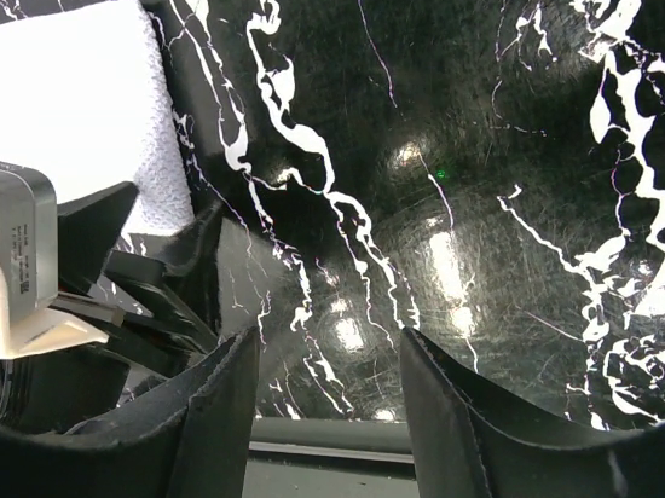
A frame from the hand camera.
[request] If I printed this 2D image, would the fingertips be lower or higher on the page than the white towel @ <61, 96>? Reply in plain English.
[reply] The fingertips are lower in the 2D image.
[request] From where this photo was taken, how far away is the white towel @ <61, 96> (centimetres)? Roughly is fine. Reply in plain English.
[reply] The camera is 28 centimeters from the white towel @ <61, 96>.
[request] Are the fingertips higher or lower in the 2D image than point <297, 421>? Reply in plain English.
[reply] In the 2D image, the fingertips appear higher than point <297, 421>.
